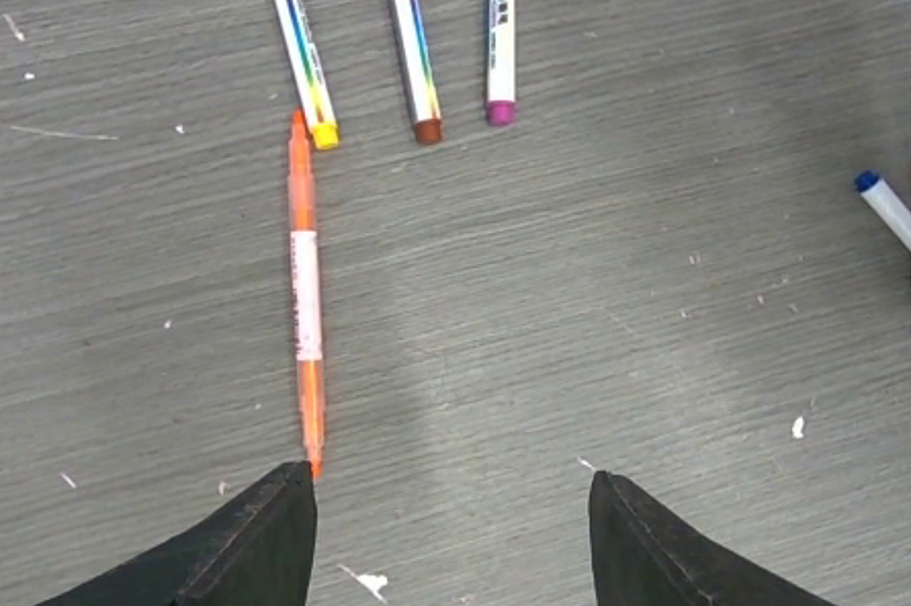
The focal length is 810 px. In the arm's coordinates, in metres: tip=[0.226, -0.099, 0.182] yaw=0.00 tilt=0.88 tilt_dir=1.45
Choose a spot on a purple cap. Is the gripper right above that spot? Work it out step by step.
Purple cap: pixel (504, 109)
Going straight down, the gripper lands at: (392, 429)
Error right in the image ≈ 0.041 m
Error up in the image ≈ 0.124 m
Image right, in the arm's axes = (cos(yaw), sin(yaw)) = (cos(0.00), sin(0.00)) = (1.000, 0.000)
Image up, in the arm's axes = (-sin(yaw), cos(yaw)) = (0.000, 1.000)
Move = error right · image right + error up · image up = 0.041 · (1.000, 0.000) + 0.124 · (0.000, 1.000) = (0.041, 0.124) m
Target = tip + move = (0.226, -0.099) + (0.041, 0.124) = (0.267, 0.025) m
Length of the move = √(0.041² + 0.124²) = 0.131 m
Lined up (within 0.02 m)? 0.131 ≥ 0.02, so no
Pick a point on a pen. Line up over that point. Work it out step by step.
Pen: pixel (304, 58)
Going straight down, the gripper lands at: (392, 429)
Error right in the image ≈ -0.035 m
Error up in the image ≈ 0.138 m
Image right, in the arm's axes = (cos(yaw), sin(yaw)) = (cos(0.00), sin(0.00)) = (1.000, 0.000)
Image up, in the arm's axes = (-sin(yaw), cos(yaw)) = (0.000, 1.000)
Move = error right · image right + error up · image up = -0.035 · (1.000, 0.000) + 0.138 · (0.000, 1.000) = (-0.035, 0.138) m
Target = tip + move = (0.226, -0.099) + (-0.035, 0.138) = (0.191, 0.039) m
Length of the move = √((-0.035)² + 0.138²) = 0.142 m
Lined up before moving (within 0.02 m)? 0.142 ≥ 0.02, so no
